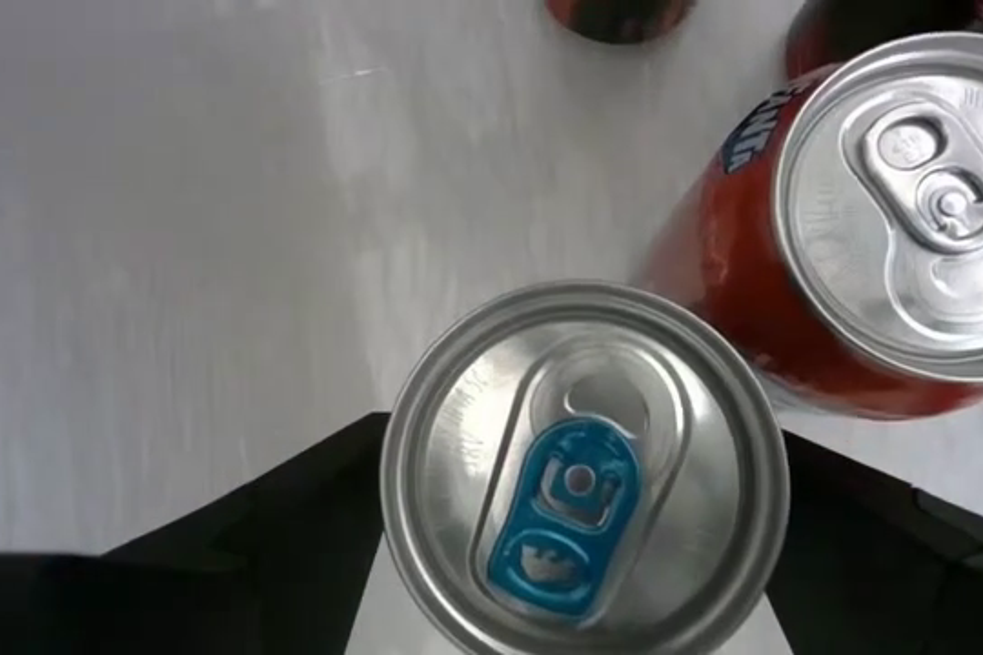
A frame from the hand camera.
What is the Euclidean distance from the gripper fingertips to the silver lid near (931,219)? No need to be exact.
0.07 m
